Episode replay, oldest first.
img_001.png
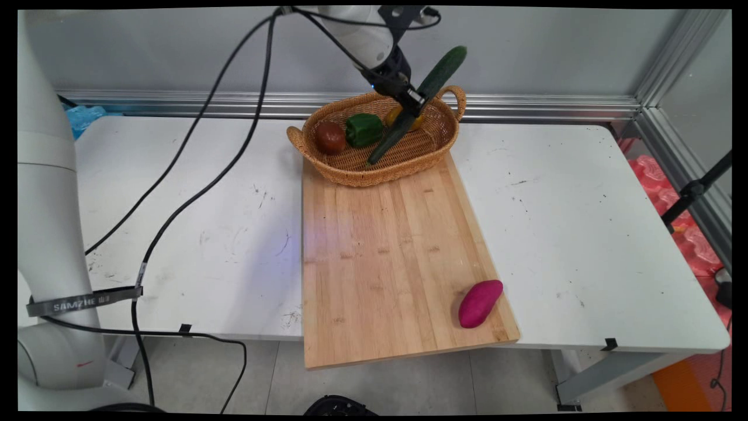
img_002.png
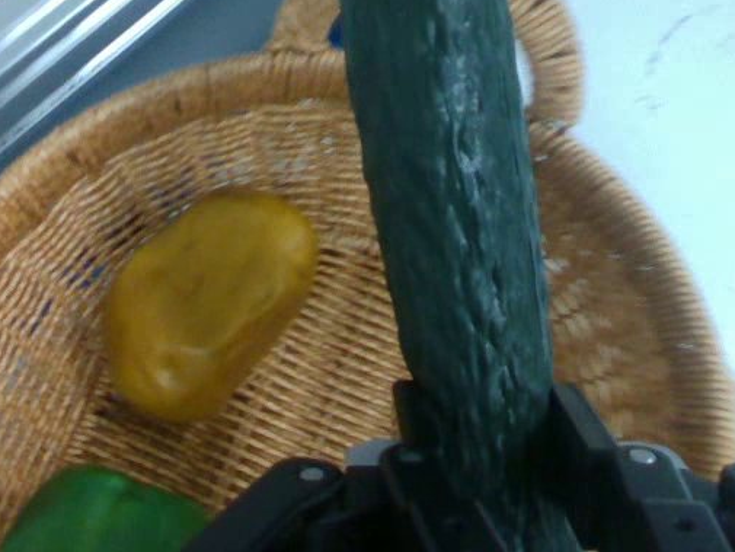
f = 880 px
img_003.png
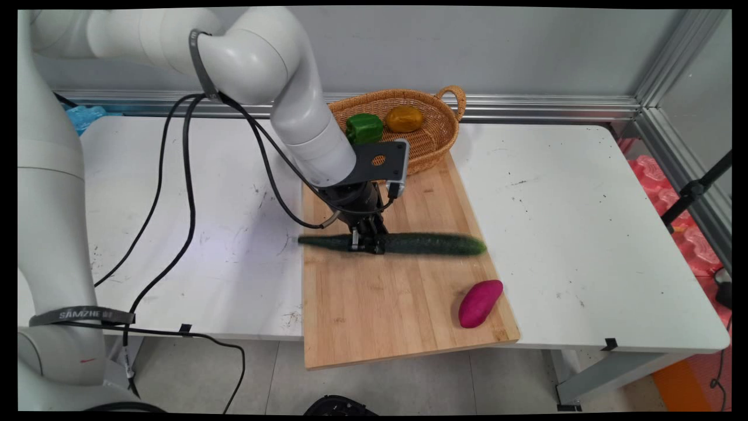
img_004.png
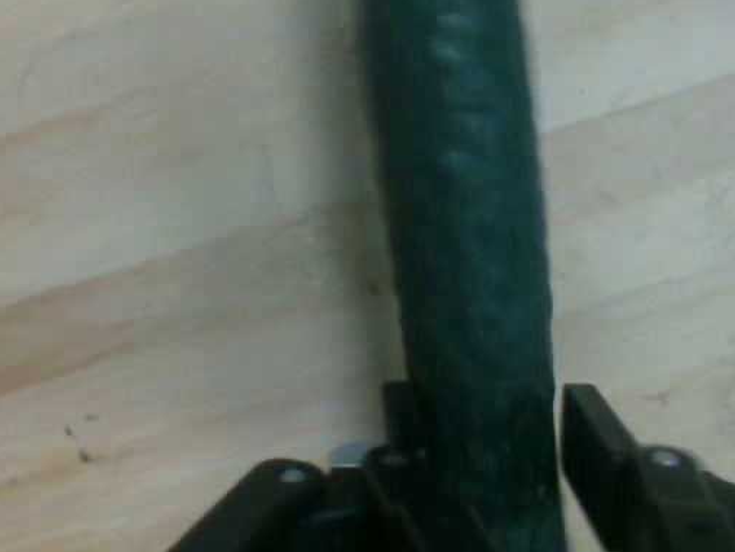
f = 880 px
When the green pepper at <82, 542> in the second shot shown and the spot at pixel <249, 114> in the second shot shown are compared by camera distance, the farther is the spot at pixel <249, 114> in the second shot shown.
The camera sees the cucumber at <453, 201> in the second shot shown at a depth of 5.9 inches.
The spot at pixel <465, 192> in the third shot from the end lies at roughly 5.9 inches from the camera.
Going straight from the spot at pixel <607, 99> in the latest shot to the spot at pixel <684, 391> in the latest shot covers 3.3 inches.
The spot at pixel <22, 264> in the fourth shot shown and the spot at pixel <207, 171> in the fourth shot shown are 2.4 inches apart.
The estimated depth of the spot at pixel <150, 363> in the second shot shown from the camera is 11.9 inches.
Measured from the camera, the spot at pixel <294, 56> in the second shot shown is 12.2 inches away.
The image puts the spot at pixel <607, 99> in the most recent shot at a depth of 9.9 inches.
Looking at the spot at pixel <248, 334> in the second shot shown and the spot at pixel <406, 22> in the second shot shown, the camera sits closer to the spot at pixel <406, 22> in the second shot shown.
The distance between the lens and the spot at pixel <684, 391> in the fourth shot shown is 9.6 inches.
